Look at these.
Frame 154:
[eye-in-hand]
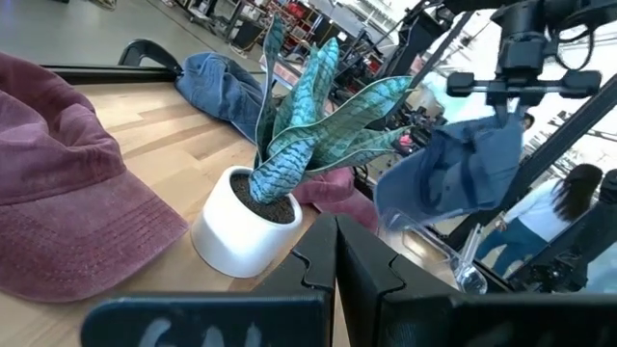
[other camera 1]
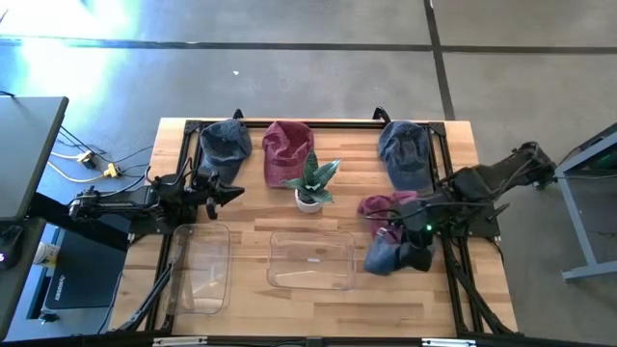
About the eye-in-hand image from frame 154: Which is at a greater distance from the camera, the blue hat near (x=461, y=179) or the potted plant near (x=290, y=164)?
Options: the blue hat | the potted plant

the blue hat

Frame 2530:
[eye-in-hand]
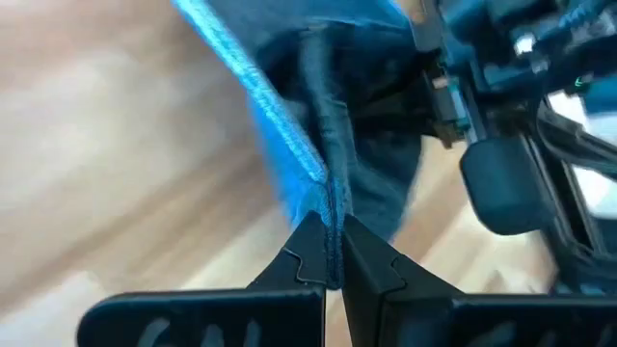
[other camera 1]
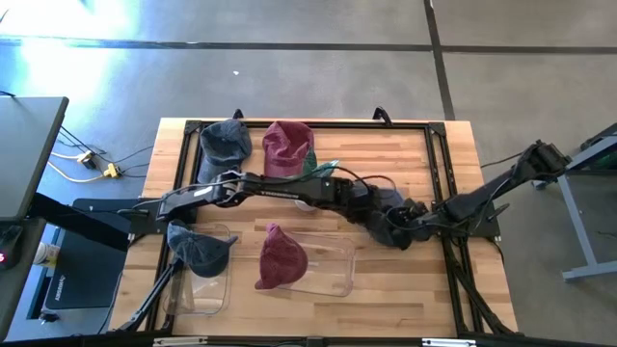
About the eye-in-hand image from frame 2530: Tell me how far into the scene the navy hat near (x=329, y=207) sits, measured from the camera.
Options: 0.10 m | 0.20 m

0.10 m

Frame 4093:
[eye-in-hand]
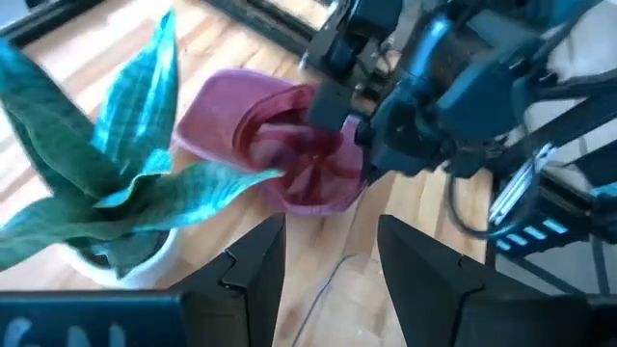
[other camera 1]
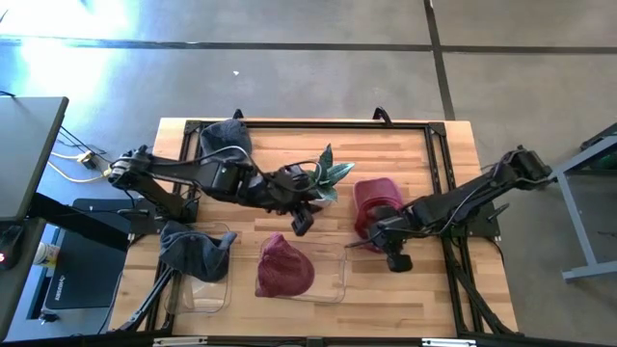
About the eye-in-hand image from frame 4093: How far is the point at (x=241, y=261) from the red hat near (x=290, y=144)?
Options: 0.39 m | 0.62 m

0.39 m

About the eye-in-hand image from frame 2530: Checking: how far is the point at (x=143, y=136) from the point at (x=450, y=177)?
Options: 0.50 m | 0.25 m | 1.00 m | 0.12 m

0.25 m

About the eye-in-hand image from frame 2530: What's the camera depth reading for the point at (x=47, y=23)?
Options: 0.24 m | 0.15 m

0.15 m

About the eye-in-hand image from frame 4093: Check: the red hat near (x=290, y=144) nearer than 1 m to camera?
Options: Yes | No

Yes

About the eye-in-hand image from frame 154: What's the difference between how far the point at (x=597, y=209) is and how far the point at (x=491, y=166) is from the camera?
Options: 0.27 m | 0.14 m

0.27 m

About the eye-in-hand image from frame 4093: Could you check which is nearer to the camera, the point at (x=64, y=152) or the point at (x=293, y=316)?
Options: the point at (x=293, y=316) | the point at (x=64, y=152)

the point at (x=64, y=152)

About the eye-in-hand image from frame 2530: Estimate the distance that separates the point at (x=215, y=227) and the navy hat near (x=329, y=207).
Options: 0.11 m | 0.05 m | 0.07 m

0.11 m

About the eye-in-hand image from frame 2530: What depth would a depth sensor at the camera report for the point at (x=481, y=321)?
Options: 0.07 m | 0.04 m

0.04 m

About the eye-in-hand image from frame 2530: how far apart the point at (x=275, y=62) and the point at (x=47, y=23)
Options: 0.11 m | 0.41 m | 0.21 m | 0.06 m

0.11 m

